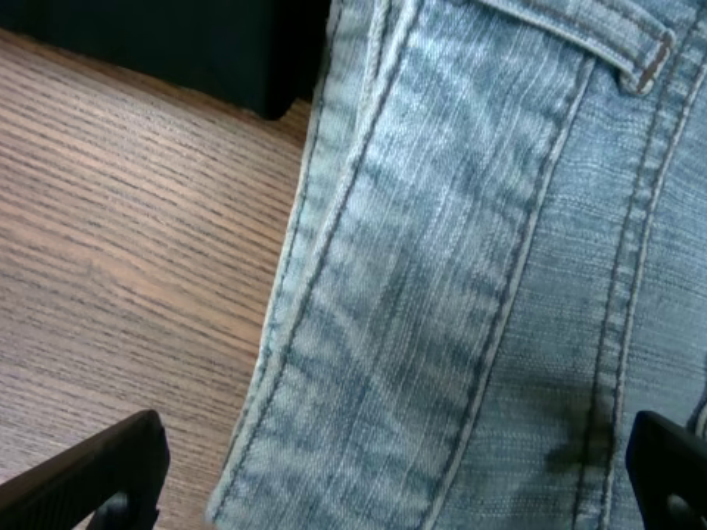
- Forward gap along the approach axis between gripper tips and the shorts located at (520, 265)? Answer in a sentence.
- Looking down the gripper's axis, the fingertips are behind the shorts located at (520, 265) by 2.1 inches.
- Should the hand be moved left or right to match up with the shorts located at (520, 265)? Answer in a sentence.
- Relative to the gripper, the shorts located at (520, 265) is on the right.
